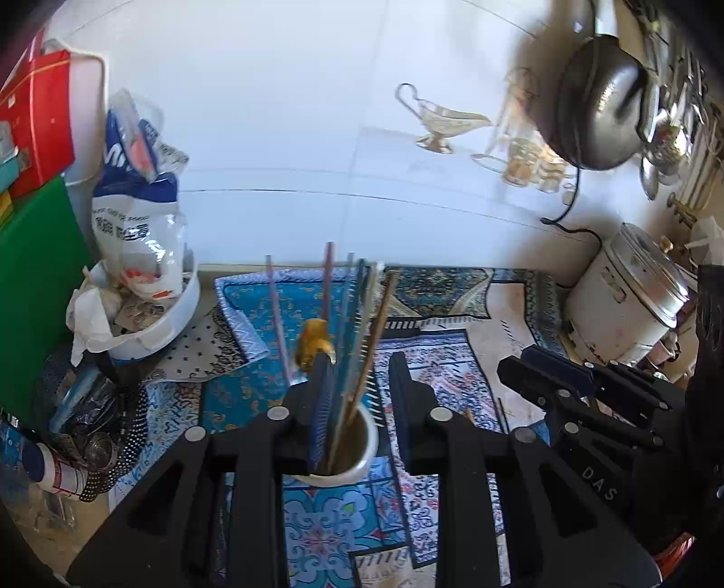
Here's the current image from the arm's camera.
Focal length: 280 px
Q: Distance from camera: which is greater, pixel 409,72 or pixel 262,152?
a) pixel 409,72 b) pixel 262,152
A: b
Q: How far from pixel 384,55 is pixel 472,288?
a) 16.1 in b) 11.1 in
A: a
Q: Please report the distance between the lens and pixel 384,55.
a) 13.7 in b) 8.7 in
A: b
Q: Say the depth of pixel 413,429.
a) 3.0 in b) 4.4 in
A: a
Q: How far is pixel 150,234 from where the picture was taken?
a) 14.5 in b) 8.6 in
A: b
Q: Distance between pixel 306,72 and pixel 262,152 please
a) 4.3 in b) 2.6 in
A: a
